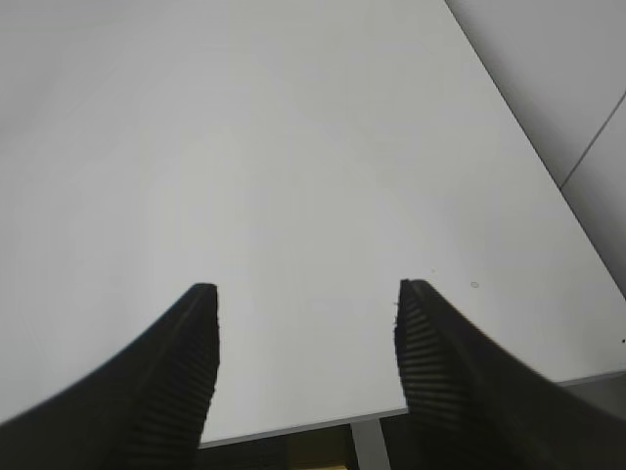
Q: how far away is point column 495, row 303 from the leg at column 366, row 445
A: Roughly 15.5cm.
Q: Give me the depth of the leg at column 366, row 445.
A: Roughly 39.3cm.
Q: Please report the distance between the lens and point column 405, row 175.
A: Roughly 45.2cm.
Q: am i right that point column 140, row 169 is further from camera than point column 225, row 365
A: Yep.
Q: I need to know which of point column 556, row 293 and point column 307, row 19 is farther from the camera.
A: Point column 307, row 19.
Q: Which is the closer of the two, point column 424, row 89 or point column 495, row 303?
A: Point column 495, row 303.
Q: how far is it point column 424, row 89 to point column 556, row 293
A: Roughly 25.2cm.
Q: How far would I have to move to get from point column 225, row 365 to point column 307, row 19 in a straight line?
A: Roughly 43.1cm.
